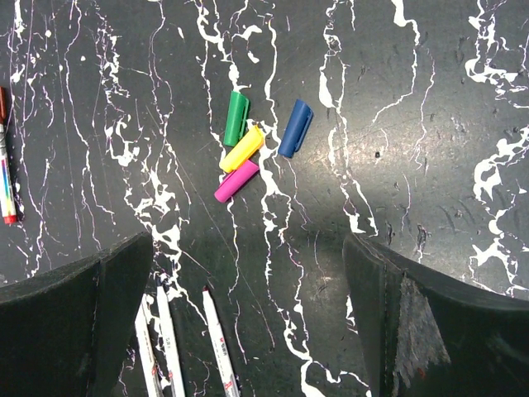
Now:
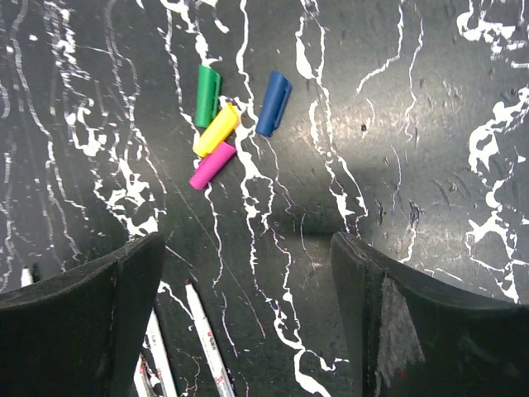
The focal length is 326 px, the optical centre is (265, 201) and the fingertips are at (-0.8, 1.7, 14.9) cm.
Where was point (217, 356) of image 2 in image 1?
[228, 362]
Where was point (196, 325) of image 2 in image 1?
[209, 330]
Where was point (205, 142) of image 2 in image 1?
[231, 159]
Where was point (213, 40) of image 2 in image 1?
[245, 70]
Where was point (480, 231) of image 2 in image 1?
[483, 255]
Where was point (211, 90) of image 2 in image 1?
[239, 113]
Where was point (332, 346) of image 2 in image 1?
[339, 359]
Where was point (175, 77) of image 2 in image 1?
[208, 100]
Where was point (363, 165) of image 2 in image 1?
[375, 188]
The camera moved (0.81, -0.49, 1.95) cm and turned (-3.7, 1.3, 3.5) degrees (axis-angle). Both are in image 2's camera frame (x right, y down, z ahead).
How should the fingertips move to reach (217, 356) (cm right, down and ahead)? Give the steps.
Same point in image 1: (228, 362)
Lens distortion: small
With the camera's turn undone = (228, 362) rotated by (3.7, -1.3, -3.5) degrees = (231, 339)
Parallax in y = 339 - 356 = -17 px
Pixels from centre = 339 - 201 = 138 px
Depth = (focal length · move down - pixels from centre · move ahead) / parallax = (326 · (-0.49) - 138 · 1.95) / (-17) = (-159.74 - 269.1) / (-17) = -428.84 / (-17) = 25.2 cm
Right of the camera = (x - centre x) · depth / focal length = (217 - 265) · 25.2 / 326 = -3.7 cm
Down from the camera = (y - centre y) · depth / focal length = (356 - 201) · 25.2 / 326 = 12.0 cm
From the fingertips = (right, down, depth) - fingertips = (-3.7, 12.0, 25.2) - (-0.8, 1.7, 14.9) = (-2.9, 10.3, 10.3) cm
Would the fingertips close on that exact spot? no
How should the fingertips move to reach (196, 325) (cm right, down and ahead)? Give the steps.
Same point in image 1: (209, 330)
Lens distortion: small
With the camera's turn undone = (209, 330) rotated by (3.7, -1.3, -3.5) degrees = (210, 310)
Parallax in y = 310 - 325 = -15 px
Pixels from centre = 310 - 201 = 109 px
Depth = (focal length · move down - pixels from centre · move ahead) / parallax = (326 · (-0.49) - 109 · 1.95) / (-15) = (-159.74 - 212.55) / (-15) = -372.29 / (-15) = 24.8 cm
Right of the camera = (x - centre x) · depth / focal length = (196 - 265) · 24.8 / 326 = -5.2 cm
Down from the camera = (y - centre y) · depth / focal length = (325 - 201) · 24.8 / 326 = 9.4 cm
From the fingertips = (right, down, depth) - fingertips = (-5.2, 9.4, 24.8) - (-0.8, 1.7, 14.9) = (-4.4, 7.7, 9.9) cm
Would the fingertips close on that exact spot? no
